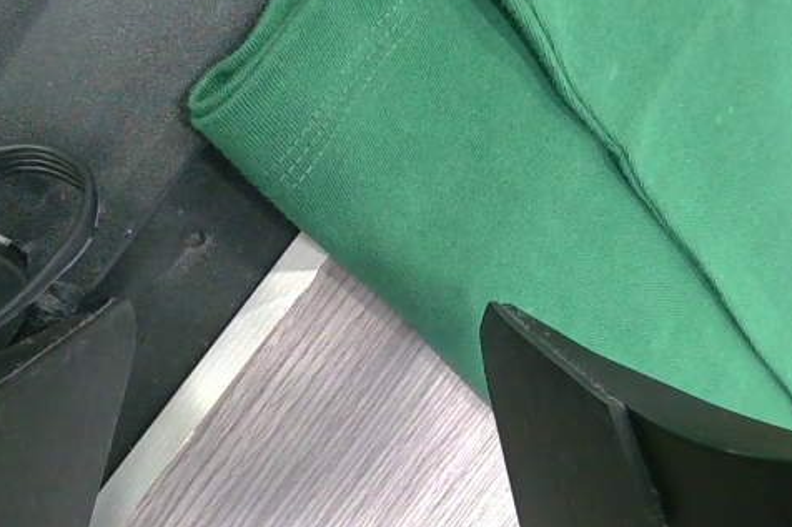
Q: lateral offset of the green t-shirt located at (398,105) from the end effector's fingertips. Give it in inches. 0.8in right
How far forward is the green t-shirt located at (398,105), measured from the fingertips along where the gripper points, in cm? 3.2cm
